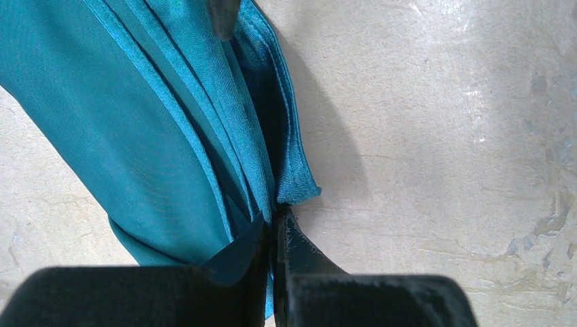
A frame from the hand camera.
In the depth comparison of the spot at pixel (x=75, y=157) and the spot at pixel (x=408, y=33), the closer one is the spot at pixel (x=408, y=33).
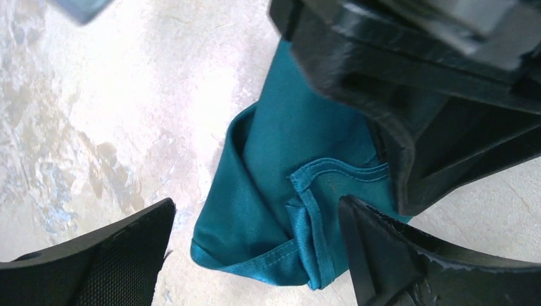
In the depth comparison of the spot at pixel (x=294, y=44) and the spot at pixel (x=172, y=53), the closer one is the spot at pixel (x=294, y=44).
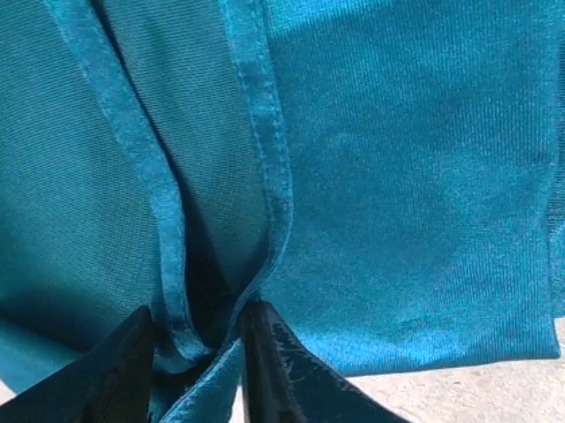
In the depth comparison of the spot at pixel (x=312, y=294) and the spot at pixel (x=217, y=58), the closer one is the spot at pixel (x=217, y=58).
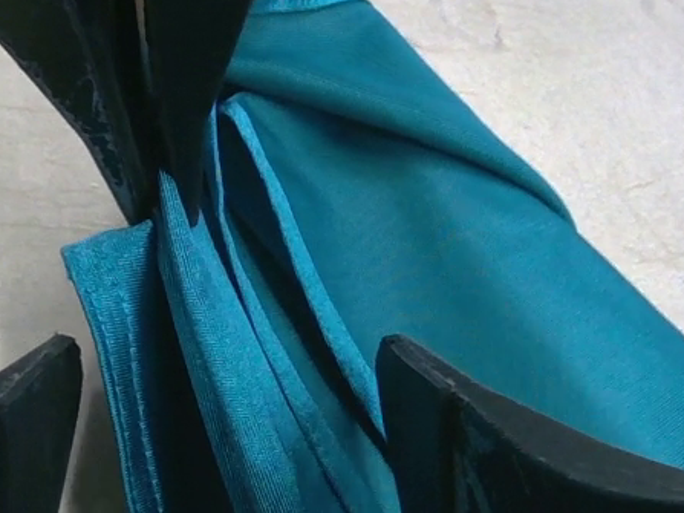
In the depth comparison of the spot at pixel (x=242, y=262) and the spot at pixel (x=681, y=169), the closer one is the spot at pixel (x=242, y=262).
